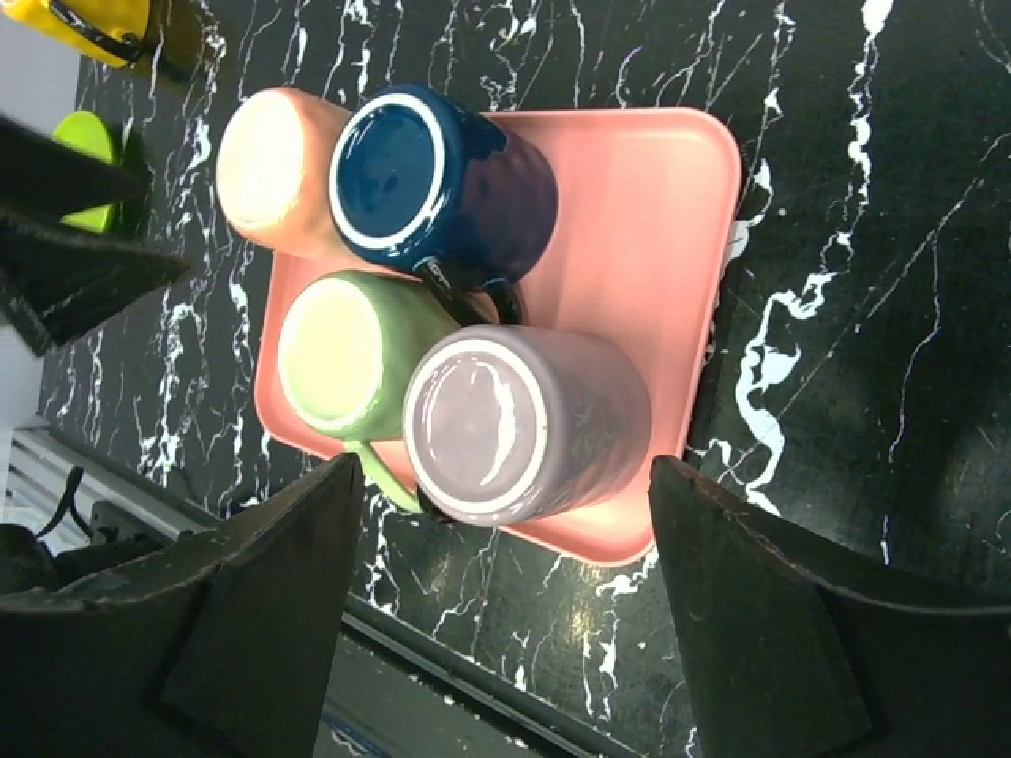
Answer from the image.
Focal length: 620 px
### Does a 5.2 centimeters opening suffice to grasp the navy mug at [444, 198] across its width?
No

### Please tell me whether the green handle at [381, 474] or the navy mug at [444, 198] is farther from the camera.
The green handle

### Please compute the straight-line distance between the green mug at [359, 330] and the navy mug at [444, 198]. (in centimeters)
7.1 centimeters

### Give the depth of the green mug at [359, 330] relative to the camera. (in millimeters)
281 millimeters

